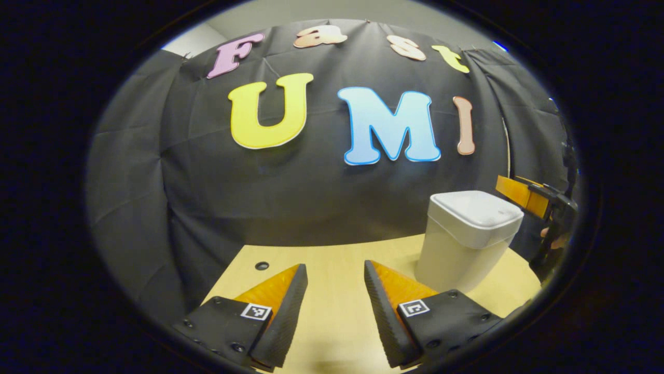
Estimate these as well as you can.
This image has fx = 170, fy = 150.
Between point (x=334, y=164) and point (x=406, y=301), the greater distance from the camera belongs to point (x=334, y=164).
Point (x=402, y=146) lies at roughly 484 mm from the camera.
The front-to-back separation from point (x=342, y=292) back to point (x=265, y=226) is 201 mm.
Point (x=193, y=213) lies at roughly 570 mm from the camera.
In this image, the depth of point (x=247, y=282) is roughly 412 mm.
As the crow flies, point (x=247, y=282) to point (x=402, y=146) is 717 mm.
